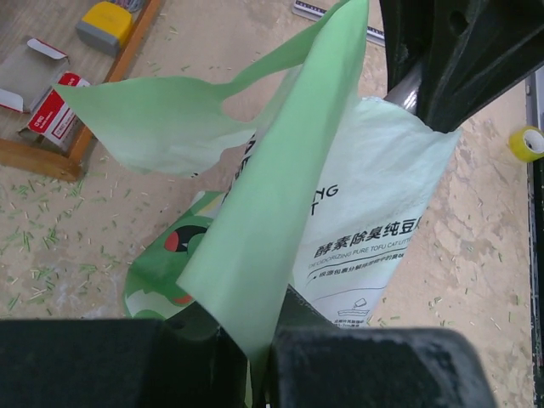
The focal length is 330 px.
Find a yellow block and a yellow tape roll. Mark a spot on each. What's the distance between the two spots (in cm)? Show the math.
Yellow block: at (107, 20), depth ≈ 35.7 cm
Yellow tape roll: at (528, 143), depth ≈ 46.4 cm
Gap in the image plane ≈ 55.4 cm
Depth gap = 46.4 − 35.7 = 10.7 cm
Straight-line distance = √(gap in the image plane² + depth gap²) = √(55.4² + 10.7²) = 56.4 cm
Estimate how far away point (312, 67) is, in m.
0.083
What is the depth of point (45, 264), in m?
0.299
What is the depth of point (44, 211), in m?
0.312
